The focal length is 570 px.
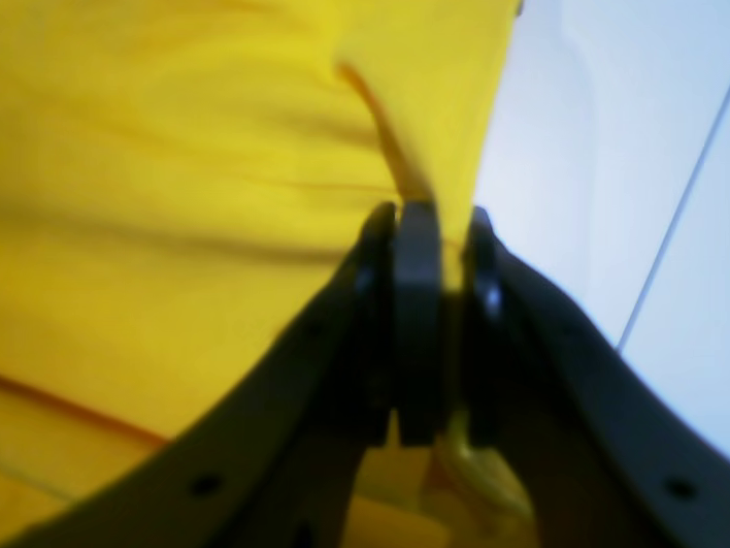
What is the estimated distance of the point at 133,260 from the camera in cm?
14.3

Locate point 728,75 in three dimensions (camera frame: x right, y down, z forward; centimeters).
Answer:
(10.1, -5.5, 14.5)

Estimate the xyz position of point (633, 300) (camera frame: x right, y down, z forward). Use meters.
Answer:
(0.073, 0.007, 0.145)

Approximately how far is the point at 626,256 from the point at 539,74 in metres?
0.055

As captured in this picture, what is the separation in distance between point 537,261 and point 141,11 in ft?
0.382

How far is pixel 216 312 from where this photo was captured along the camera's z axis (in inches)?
5.56

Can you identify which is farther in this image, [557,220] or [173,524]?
[557,220]

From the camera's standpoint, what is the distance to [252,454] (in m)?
0.063

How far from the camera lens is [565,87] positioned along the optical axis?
14.9cm

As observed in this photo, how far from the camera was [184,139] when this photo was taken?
144 mm

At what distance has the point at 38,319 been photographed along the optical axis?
0.142 metres

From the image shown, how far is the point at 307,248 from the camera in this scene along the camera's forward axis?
13.7 cm

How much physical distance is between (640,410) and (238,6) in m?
0.131

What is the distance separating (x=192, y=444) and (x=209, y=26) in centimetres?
11.4

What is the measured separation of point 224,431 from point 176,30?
0.114 m

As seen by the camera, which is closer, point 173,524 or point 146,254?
point 173,524

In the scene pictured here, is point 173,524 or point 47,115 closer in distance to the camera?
point 173,524

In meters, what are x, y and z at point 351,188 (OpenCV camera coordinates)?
(-0.003, -0.021, 0.138)

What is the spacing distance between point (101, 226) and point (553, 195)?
0.112m

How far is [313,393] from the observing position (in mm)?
74

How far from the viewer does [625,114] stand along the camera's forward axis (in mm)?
147
